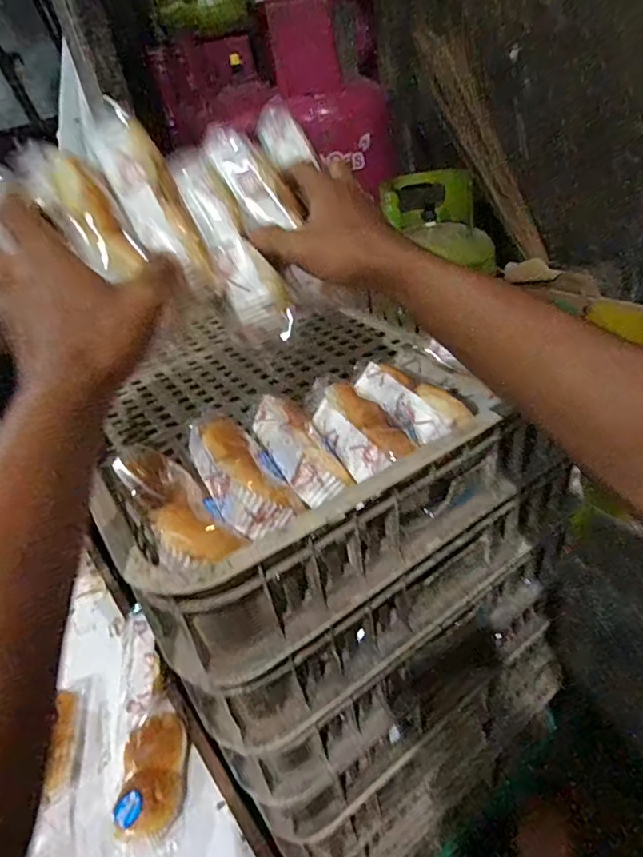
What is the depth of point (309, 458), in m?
0.396
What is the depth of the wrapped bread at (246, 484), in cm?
38.7
